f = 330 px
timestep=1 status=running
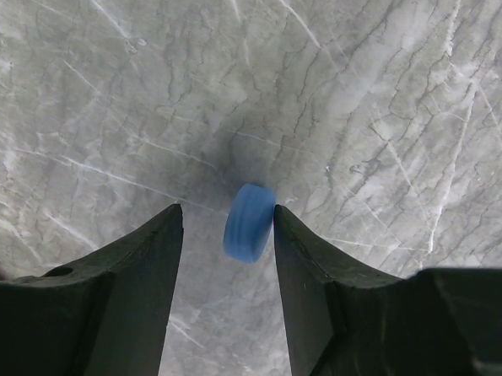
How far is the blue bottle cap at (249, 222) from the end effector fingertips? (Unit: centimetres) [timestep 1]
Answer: 1.5 centimeters.
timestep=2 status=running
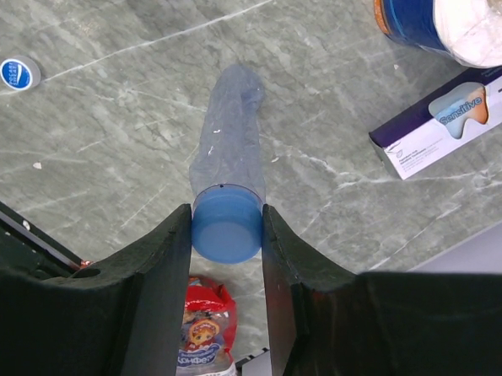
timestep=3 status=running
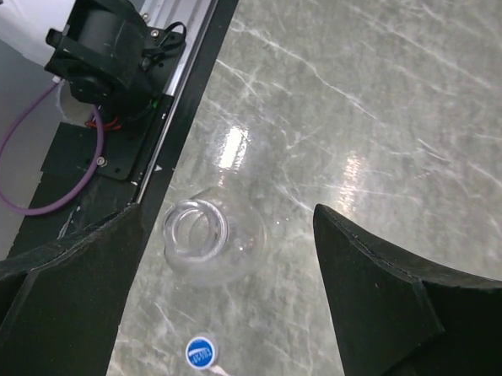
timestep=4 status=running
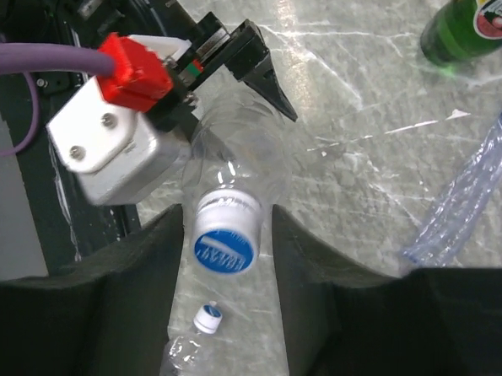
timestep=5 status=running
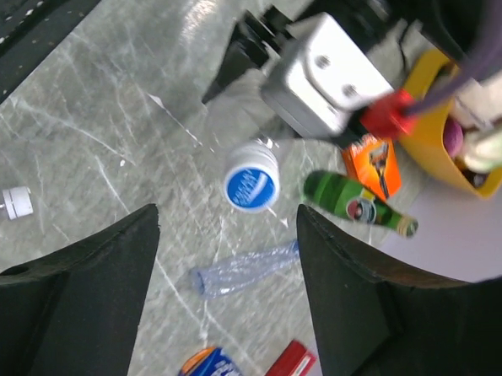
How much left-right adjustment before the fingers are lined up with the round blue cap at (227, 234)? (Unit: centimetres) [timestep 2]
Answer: Estimate: 0.1 centimeters to the right.
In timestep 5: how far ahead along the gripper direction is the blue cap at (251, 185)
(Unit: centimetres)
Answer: Looks like 2.3 centimeters.
